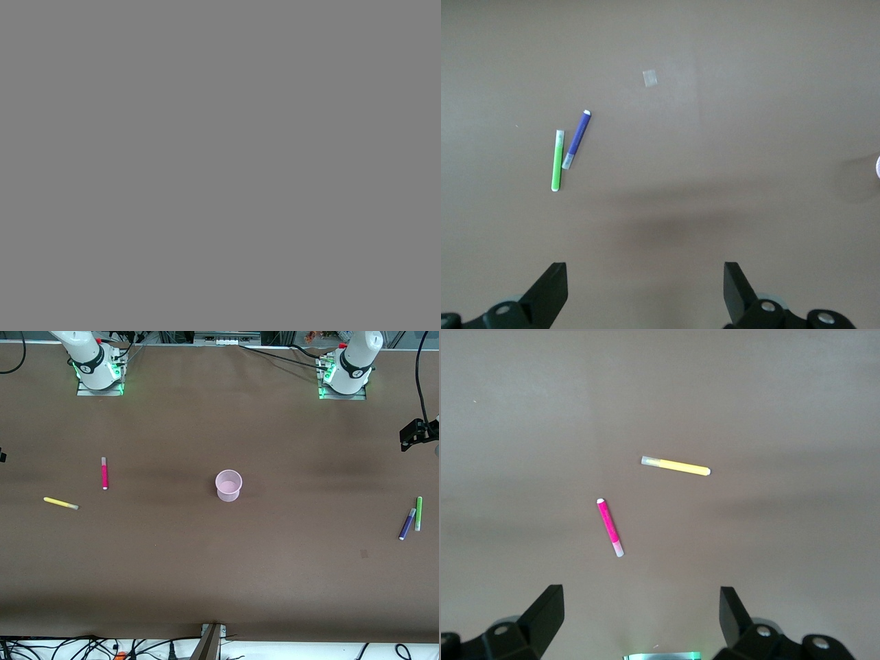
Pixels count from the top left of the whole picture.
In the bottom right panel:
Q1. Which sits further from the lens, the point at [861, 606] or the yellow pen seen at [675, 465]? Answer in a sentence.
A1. Of the yellow pen seen at [675, 465] and the point at [861, 606], the more distant from the viewpoint is the point at [861, 606].

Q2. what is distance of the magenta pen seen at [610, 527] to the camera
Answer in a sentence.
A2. Judging by eye, the magenta pen seen at [610, 527] is 54.8 cm from the camera.

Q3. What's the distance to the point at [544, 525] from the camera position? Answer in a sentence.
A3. Looking through the camera, the point at [544, 525] is about 55.8 cm away.

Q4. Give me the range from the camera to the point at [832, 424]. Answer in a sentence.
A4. The distance between the camera and the point at [832, 424] comes out to 47.6 cm.

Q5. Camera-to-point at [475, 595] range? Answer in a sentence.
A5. The depth of the point at [475, 595] is 62.0 cm.

